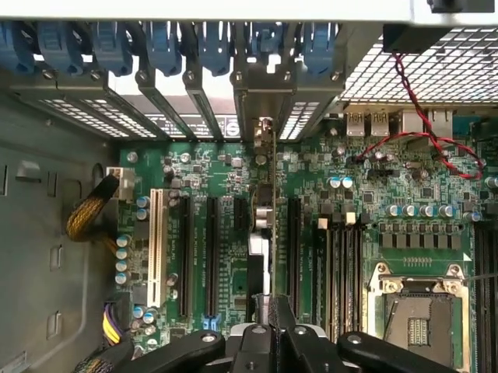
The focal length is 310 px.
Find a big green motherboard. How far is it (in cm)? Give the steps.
Pixel: (370, 237)
Edge pixels: (118, 240), (474, 257)
Size in pixels = √((474 - 118)² + (257 - 240)²) = 356 px
Real size ≈ 27.1 cm
Depth = focal length · real size / size in pixels = 310 · 27.1 / 356 = 23.6 cm
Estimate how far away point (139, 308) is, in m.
0.227
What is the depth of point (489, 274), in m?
0.205
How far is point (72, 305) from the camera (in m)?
0.192
